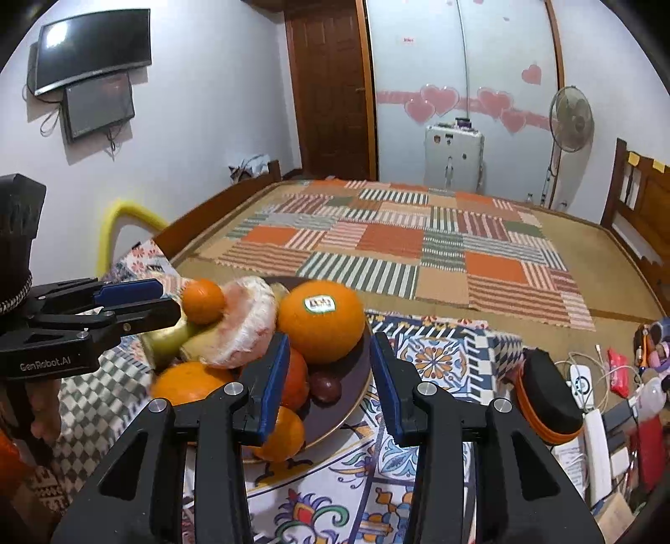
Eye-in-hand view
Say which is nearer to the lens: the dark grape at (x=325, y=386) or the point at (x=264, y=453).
the point at (x=264, y=453)
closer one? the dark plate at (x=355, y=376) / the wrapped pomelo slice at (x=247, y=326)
the wrapped pomelo slice
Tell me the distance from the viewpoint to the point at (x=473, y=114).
approximately 136.7 centimetres
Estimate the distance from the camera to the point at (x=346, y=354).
approximately 18.6 centimetres
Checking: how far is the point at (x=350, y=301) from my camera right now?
approximately 18.1 centimetres
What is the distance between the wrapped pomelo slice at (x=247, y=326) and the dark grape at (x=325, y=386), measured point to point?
approximately 6.6 centimetres
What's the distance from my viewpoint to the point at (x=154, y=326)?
approximately 13.1 centimetres
